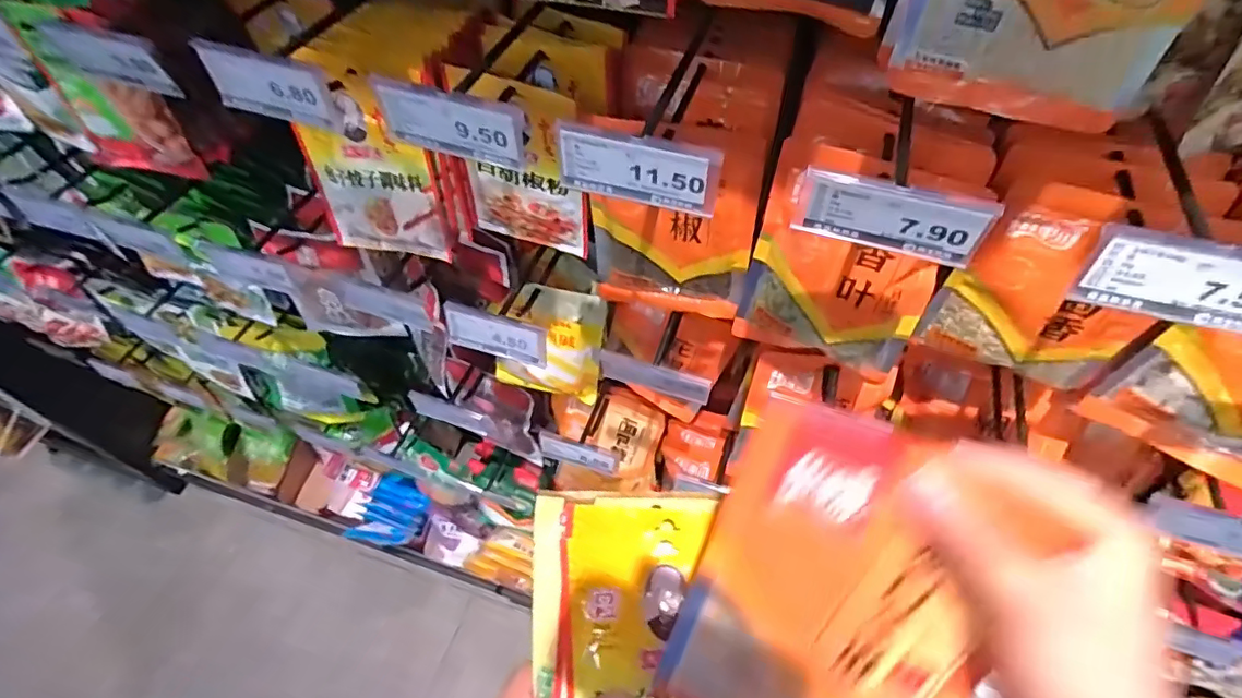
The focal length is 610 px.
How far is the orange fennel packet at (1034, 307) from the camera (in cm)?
44.4
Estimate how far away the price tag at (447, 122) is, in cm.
39.0
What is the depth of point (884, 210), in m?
0.342
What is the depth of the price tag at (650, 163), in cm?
37.4
